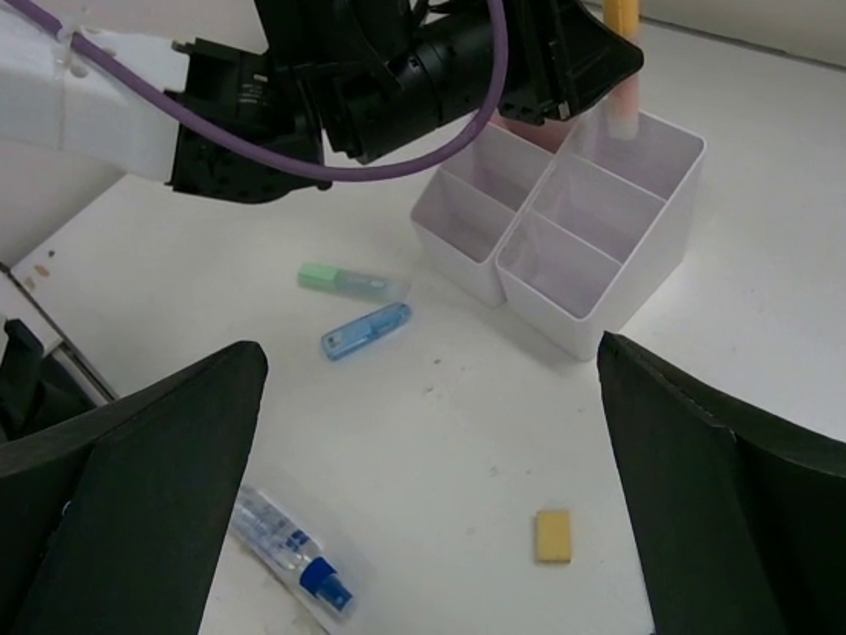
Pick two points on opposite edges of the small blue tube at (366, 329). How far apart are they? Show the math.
Physical size ≈ 8.7 cm
Endpoints: (323, 351), (409, 308)
Apparent size = √((409 - 323)² + (351 - 308)²) = 96 px
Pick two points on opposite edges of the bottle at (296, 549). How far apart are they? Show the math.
Physical size ≈ 3.4 cm
Endpoints: (275, 573), (308, 537)
Apparent size = √((308 - 275)² + (573 - 537)²) = 49 px
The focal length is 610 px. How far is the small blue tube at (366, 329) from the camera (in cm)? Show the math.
Depth = focal length · physical size / apparent size = 610 · 8.7 / 96 = 55.3 cm
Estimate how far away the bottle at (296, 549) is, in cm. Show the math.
Depth = focal length · physical size / apparent size = 610 · 3.4 / 49 = 42.3 cm
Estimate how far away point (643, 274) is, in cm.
46.9
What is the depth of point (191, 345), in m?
0.59
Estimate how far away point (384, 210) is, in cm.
64.1
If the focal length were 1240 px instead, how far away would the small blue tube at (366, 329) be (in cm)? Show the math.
Depth = focal length · physical size / apparent size = 1240 · 8.7 / 96 = 112.4 cm
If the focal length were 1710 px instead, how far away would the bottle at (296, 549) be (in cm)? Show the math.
Depth = focal length · physical size / apparent size = 1710 · 3.4 / 49 = 118.7 cm
